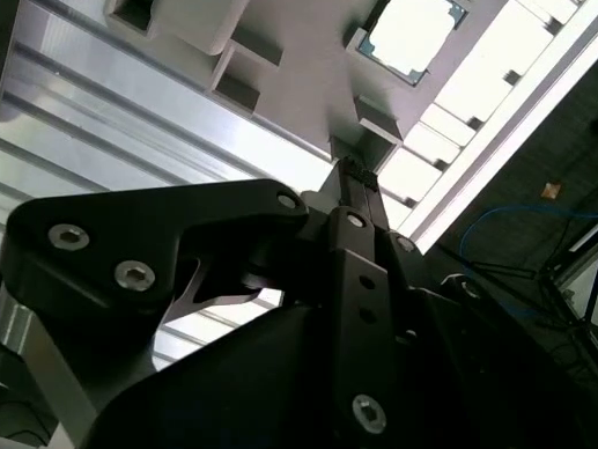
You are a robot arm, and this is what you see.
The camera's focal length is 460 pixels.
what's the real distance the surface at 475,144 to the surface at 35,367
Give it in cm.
33.0 cm

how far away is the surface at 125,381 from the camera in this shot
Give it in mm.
74 mm

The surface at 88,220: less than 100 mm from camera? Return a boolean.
True

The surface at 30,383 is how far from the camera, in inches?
3.4 in

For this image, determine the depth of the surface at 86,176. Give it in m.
0.370 m

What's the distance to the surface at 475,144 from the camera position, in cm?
34.3 cm

